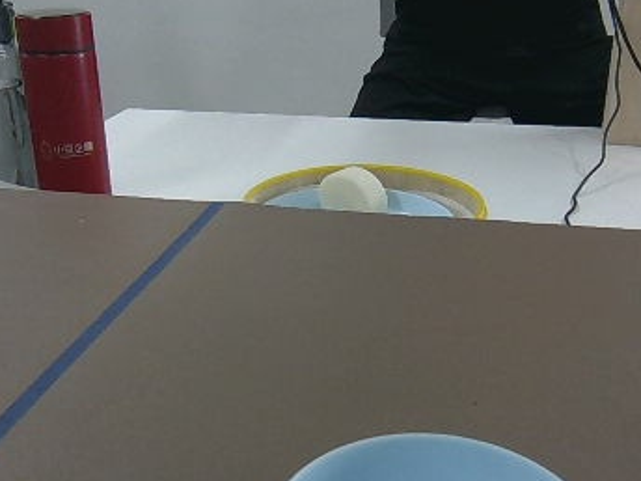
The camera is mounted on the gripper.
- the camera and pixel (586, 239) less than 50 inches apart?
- yes
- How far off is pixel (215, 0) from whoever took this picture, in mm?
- about 2495 millimetres
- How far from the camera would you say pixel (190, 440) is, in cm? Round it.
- about 37 centimetres
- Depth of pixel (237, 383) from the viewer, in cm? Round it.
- about 42 centimetres
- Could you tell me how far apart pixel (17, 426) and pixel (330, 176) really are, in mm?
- about 478 millimetres
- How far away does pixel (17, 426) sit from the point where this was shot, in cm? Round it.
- about 39 centimetres
